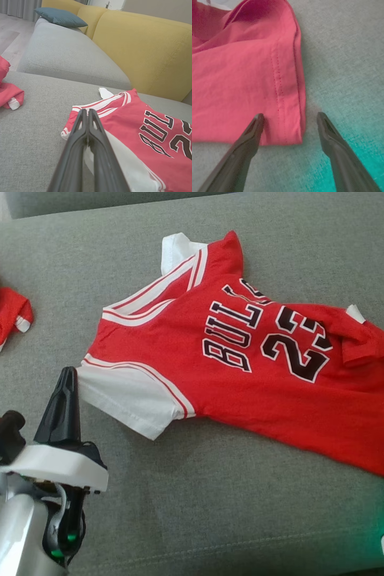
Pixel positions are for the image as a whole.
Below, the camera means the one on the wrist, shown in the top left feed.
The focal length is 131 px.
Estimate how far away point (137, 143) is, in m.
0.23
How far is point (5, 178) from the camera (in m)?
0.14
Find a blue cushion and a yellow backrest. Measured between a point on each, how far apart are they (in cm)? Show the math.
Blue cushion: at (60, 17), depth ≈ 137.8 cm
Yellow backrest: at (156, 53), depth ≈ 62.7 cm
Difference in the image plane ≈ 91.2 cm
Depth difference = 137.8 - 62.7 = 75.1 cm
Straight-line distance = √(difference in the image plane² + depth difference²) = √(91.2² + 75.1²) = 118.1 cm
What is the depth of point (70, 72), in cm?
55.4
